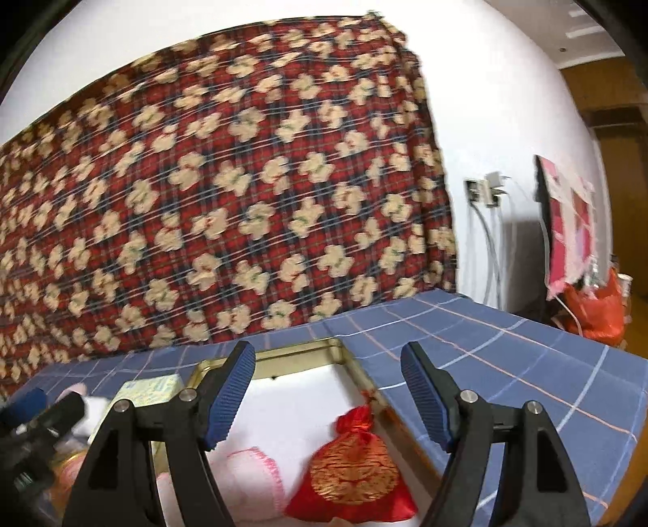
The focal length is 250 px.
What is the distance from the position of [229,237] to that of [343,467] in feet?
1.45

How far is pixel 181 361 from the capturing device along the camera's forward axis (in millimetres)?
399

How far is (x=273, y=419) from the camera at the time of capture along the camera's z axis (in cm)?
23.8

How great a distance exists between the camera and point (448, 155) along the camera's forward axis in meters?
0.61

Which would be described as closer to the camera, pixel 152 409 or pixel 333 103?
pixel 152 409

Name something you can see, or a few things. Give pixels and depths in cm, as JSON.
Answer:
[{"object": "open gold tin", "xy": [299, 352], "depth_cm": 32.3}]

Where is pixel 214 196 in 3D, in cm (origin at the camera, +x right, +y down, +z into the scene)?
(-22.2, -16.3, 43.6)

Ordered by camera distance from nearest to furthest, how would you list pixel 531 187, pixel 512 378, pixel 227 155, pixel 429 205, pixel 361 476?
1. pixel 361 476
2. pixel 512 378
3. pixel 227 155
4. pixel 429 205
5. pixel 531 187

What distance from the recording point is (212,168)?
1.379 feet

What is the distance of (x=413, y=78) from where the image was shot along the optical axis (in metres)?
0.48

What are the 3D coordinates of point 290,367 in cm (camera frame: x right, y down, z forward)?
(-4.9, 12.0, 32.2)

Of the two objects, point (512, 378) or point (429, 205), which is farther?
point (429, 205)

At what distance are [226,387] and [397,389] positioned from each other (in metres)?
0.24

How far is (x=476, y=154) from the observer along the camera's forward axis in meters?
0.63

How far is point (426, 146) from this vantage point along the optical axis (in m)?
0.53

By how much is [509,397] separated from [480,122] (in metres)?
0.87

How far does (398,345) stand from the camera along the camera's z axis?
0.38 m

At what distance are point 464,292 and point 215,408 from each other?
76.7 centimetres
